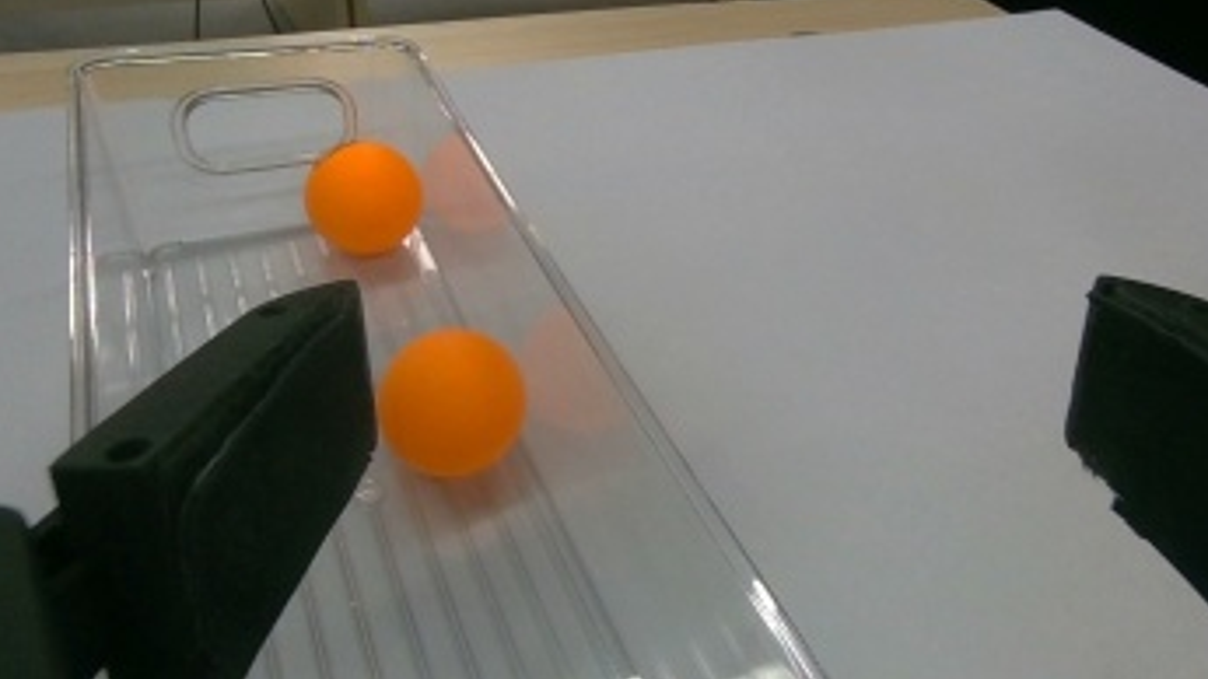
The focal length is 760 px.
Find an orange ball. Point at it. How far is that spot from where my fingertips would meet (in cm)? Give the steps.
Where the fingertips would meet: at (709, 313), depth ≈ 11.4 cm
Orange ball: at (362, 187), depth ≈ 25.7 cm
Ahead = object depth − fingertip depth = 25.7 − 11.4 = 14.3 cm
Right of the fingertips ≈ -10.5 cm
Down from the fingertips ≈ -3.3 cm
Distance = √(ahead² + right² + down²) = √(14.3² + (-10.5)² + (-3.3)²) = 18.0 cm
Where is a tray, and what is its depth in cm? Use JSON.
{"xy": [547, 568], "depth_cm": 20.5}
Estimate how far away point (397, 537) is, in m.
0.20
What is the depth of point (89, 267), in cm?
16.5
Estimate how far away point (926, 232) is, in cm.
35.8
